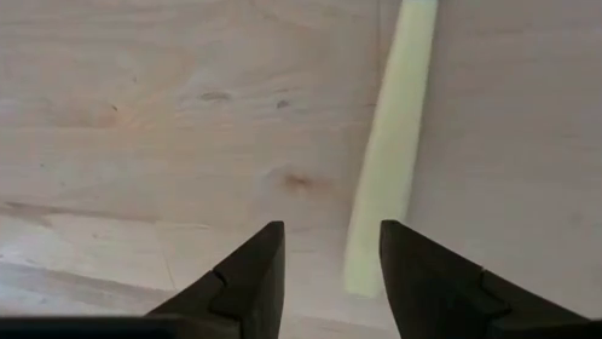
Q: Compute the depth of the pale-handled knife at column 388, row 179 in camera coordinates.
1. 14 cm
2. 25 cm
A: 1
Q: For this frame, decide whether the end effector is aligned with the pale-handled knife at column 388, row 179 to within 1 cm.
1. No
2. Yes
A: 1
